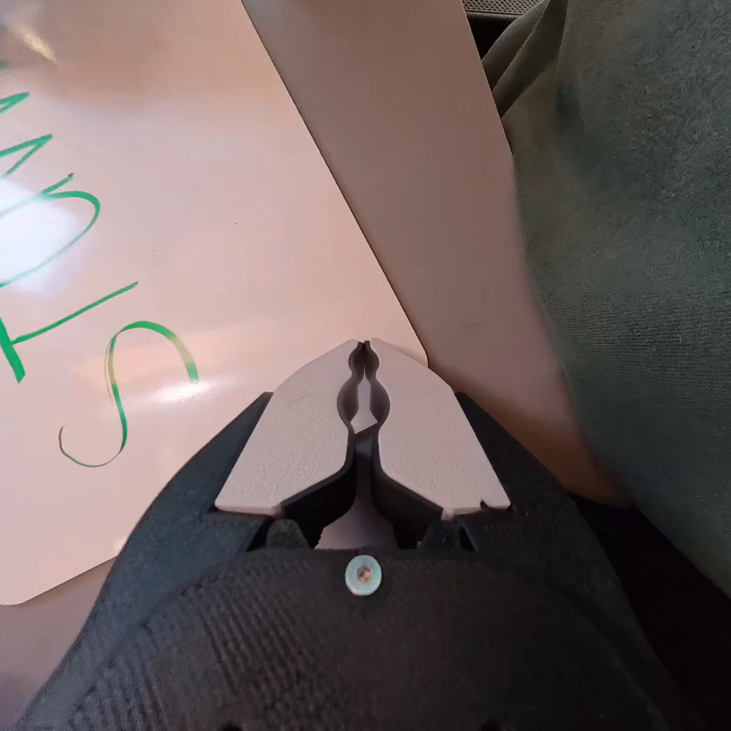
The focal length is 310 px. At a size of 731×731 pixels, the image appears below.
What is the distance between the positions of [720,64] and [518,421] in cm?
12.6

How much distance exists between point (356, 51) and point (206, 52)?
8.1 cm

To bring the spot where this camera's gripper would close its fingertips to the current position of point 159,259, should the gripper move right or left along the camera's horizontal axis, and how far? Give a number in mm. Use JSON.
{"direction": "left", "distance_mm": 103}

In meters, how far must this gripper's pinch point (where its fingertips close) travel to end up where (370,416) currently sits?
0.033

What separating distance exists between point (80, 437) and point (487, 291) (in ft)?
0.683

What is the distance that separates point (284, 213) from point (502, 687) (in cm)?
17.7

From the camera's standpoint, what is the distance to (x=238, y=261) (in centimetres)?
15.4

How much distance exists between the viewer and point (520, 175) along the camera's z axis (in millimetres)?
158

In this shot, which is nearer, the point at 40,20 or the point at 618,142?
the point at 618,142

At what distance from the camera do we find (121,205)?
0.157m

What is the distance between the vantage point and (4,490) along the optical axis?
0.144m

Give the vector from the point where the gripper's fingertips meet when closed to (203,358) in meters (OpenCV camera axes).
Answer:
(-0.078, 0.005, 0.005)

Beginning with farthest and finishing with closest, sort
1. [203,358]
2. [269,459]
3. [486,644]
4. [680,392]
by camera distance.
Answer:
[203,358], [680,392], [269,459], [486,644]

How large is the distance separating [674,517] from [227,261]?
213 mm

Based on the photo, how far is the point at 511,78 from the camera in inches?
6.48

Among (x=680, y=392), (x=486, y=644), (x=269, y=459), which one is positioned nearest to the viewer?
(x=486, y=644)

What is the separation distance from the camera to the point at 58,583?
13.9cm

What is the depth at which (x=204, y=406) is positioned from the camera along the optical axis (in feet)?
0.481

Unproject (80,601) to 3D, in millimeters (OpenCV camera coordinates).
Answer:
(-129, 107, 139)

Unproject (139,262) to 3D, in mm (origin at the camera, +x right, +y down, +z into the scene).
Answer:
(-114, -52, 154)

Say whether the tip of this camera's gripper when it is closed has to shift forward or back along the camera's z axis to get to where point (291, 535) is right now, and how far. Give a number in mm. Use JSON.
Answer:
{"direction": "back", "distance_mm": 86}

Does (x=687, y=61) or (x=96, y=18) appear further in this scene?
(x=96, y=18)

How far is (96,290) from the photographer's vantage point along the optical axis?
0.500ft

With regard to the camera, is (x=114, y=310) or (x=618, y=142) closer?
(x=618, y=142)

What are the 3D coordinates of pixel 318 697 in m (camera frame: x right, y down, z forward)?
(-0.006, 0.042, 0.038)

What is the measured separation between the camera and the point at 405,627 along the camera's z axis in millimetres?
44

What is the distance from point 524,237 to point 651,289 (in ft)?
0.225
